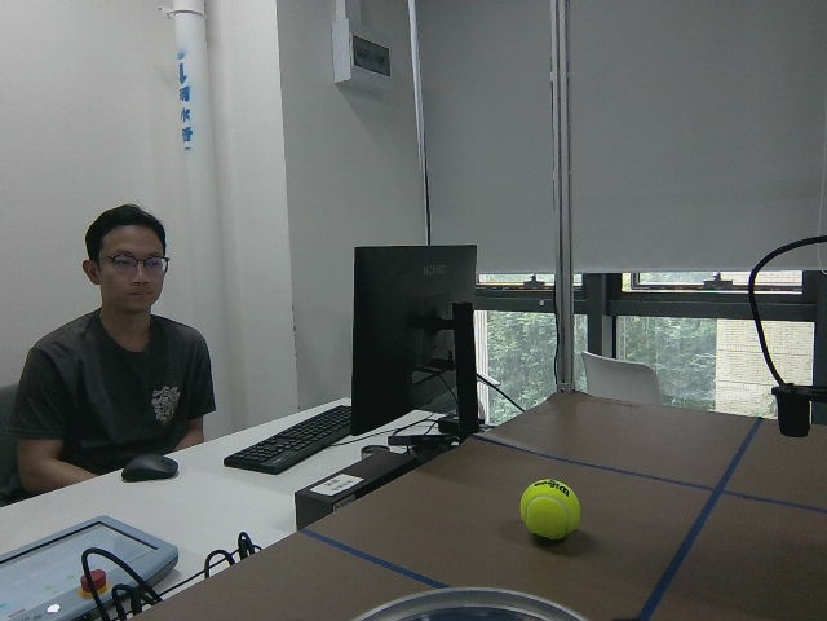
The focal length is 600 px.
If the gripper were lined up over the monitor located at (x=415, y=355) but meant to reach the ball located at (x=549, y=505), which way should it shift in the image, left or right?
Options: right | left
right
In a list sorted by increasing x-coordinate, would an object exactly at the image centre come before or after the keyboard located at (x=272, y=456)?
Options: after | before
after
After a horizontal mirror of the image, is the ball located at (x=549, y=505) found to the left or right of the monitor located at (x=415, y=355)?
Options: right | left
left
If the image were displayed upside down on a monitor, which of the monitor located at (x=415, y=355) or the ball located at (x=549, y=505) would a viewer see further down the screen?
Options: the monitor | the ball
the monitor
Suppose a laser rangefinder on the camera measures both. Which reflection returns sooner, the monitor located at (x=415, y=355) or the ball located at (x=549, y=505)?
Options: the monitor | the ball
the ball
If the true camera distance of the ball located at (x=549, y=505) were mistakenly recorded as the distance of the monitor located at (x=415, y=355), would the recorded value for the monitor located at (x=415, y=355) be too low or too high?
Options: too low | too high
too low
